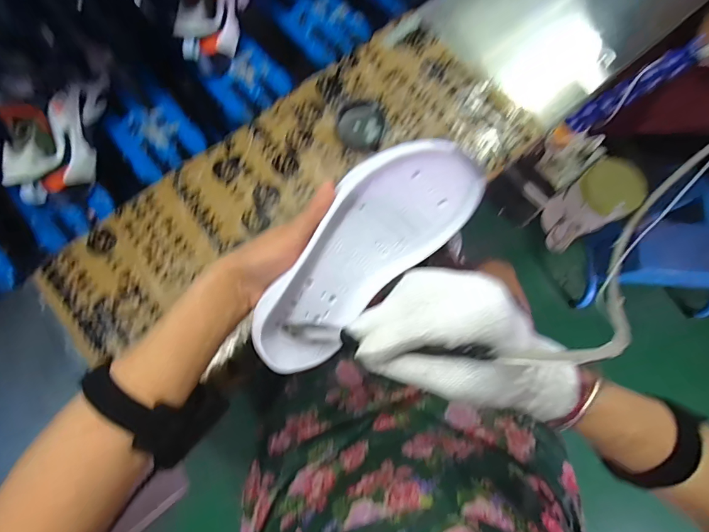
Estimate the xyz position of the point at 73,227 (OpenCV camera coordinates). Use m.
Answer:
(-0.342, -0.046, 0.468)

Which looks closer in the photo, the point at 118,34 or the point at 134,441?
the point at 134,441

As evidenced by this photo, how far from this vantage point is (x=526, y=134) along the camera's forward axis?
1.541ft

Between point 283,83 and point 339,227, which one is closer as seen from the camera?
point 339,227

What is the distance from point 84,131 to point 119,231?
0.130m

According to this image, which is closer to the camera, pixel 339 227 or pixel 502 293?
pixel 502 293

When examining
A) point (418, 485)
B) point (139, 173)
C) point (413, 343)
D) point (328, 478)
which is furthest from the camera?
point (139, 173)

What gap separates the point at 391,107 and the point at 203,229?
27.2 cm

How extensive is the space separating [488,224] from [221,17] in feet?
3.154

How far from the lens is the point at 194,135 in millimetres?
513

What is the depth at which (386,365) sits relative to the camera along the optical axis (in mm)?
267

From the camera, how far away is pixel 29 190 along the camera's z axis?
0.403 meters

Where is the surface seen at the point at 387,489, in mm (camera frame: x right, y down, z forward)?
(30, 204, 351)

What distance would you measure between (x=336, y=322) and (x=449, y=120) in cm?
29.9

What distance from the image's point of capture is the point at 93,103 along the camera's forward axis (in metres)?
0.473

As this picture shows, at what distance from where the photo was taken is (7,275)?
1.520ft

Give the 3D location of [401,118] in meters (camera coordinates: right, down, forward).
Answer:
(0.058, -0.183, 0.476)

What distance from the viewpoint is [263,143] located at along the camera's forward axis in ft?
1.516

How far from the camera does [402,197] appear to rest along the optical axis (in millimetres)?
297

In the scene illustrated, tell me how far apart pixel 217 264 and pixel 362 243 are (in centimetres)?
11.6

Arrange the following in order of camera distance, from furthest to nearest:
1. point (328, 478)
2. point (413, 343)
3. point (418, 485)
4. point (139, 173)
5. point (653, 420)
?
point (139, 173), point (328, 478), point (418, 485), point (653, 420), point (413, 343)

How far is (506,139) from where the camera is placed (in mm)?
471

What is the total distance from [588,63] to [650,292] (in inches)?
30.17
